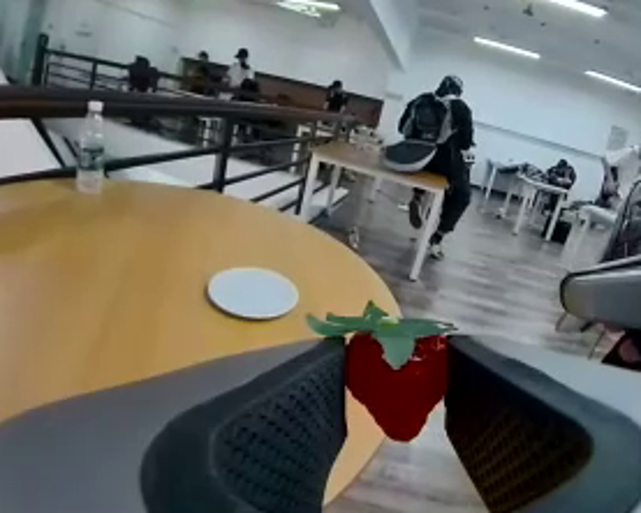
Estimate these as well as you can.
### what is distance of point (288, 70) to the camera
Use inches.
212.6 inches, roughly.

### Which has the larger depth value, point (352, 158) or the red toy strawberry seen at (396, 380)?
It would be point (352, 158).

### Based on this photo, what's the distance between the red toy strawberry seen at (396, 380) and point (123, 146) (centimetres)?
~562.5 centimetres

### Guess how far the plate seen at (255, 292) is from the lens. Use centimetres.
Roughly 64.5 centimetres from the viewpoint.

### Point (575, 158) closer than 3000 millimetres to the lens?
No.

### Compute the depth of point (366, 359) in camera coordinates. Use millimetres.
Its depth is about 108 millimetres.

